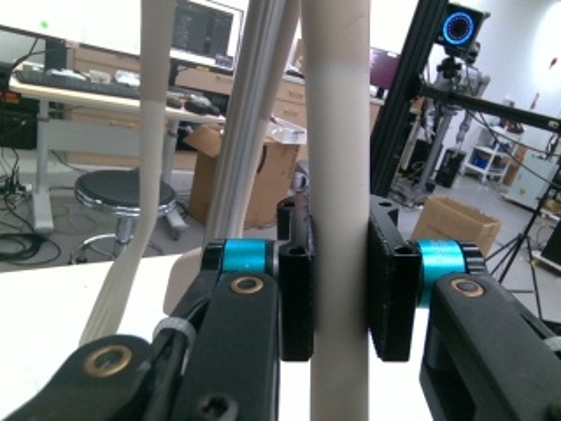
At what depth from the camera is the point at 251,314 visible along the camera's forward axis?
0.210ft

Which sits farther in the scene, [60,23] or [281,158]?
[281,158]

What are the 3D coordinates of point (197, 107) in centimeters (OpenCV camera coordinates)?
(-36.9, -45.8, 171.6)

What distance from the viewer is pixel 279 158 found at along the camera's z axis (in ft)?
6.831

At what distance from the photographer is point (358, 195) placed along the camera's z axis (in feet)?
0.307

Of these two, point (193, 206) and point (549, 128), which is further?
point (193, 206)

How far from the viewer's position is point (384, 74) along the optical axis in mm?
3536

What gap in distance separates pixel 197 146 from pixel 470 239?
159.6 centimetres

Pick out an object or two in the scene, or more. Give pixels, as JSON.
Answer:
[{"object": "skimmer handle", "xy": [339, 176]}]

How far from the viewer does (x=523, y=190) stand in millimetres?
3894

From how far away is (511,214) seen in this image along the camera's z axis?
3679mm

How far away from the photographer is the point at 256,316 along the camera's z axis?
6.4cm

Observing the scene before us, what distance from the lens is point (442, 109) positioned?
339.2 centimetres

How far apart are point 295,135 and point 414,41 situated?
0.849 m

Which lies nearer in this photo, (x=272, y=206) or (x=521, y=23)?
(x=272, y=206)

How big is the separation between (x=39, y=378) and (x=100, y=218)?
1.734 m

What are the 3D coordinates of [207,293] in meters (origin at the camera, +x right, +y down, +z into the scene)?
(-0.014, 0.017, 0.076)

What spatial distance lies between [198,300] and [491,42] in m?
5.034
